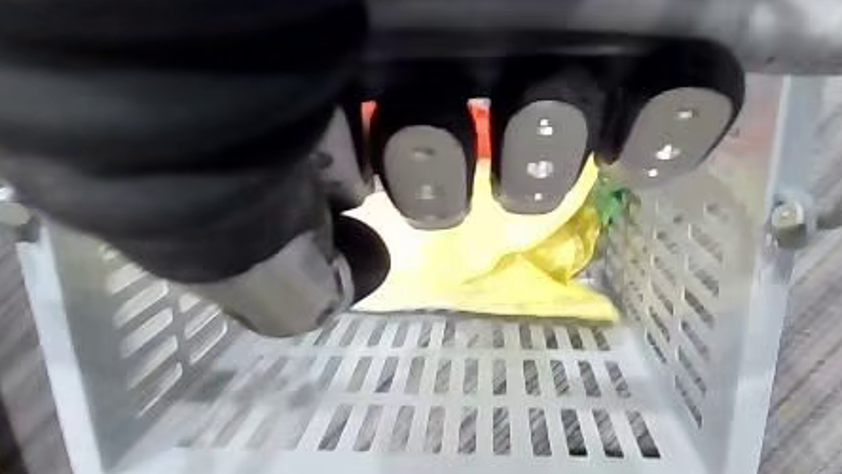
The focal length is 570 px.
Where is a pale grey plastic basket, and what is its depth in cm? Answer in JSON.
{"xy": [410, 416], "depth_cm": 27.8}
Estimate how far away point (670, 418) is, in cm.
26.8
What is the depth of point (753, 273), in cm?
20.4
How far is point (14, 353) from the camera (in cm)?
83.0
